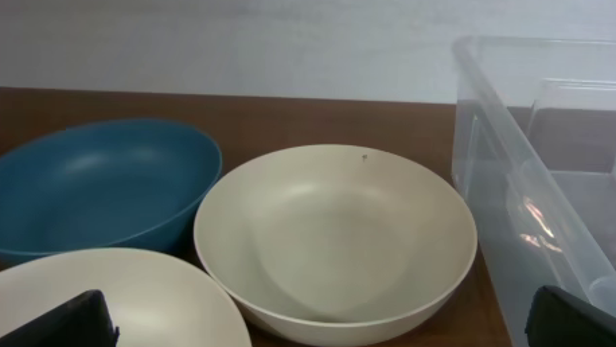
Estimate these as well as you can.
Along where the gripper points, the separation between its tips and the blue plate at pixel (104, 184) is 30.0 centimeters.
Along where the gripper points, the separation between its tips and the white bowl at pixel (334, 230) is 23.7 centimeters.
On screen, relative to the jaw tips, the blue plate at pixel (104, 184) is higher.
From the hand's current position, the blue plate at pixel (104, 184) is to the left.
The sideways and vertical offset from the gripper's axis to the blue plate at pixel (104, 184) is 21.7 centimeters left and 13.9 centimeters down.
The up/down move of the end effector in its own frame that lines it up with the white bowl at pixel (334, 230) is 14.7 centimeters down.
